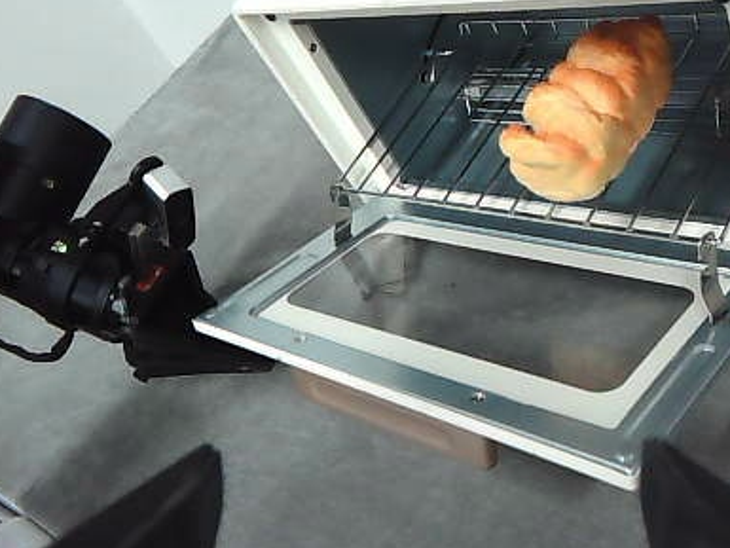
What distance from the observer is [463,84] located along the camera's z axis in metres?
0.610

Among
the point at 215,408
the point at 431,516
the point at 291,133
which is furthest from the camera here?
the point at 291,133

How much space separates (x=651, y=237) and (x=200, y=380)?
335mm

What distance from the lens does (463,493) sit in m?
0.452

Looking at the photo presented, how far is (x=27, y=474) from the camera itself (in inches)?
25.52

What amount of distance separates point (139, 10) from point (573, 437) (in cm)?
150.8

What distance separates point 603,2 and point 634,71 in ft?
0.256

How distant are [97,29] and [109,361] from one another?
1102 millimetres

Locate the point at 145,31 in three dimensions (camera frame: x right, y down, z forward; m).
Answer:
(-0.420, -0.466, 1.675)

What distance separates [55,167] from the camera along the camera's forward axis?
1.710 ft

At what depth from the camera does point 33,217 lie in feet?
1.705

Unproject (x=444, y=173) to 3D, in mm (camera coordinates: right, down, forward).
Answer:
(54, -69, 578)

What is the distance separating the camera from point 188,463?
115mm

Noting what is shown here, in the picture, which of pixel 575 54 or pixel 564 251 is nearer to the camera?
pixel 575 54

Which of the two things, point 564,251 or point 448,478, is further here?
point 564,251

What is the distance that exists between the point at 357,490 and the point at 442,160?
23.5 cm

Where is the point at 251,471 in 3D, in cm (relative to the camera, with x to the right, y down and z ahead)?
(-7.0, 12.3, 53.9)

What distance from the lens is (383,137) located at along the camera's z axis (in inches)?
21.99

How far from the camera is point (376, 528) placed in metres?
0.465

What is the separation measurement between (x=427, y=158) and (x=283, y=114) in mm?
277

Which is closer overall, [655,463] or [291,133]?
[655,463]

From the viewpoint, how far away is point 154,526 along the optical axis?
99mm

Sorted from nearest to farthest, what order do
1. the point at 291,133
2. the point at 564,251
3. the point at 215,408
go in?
the point at 564,251 < the point at 215,408 < the point at 291,133
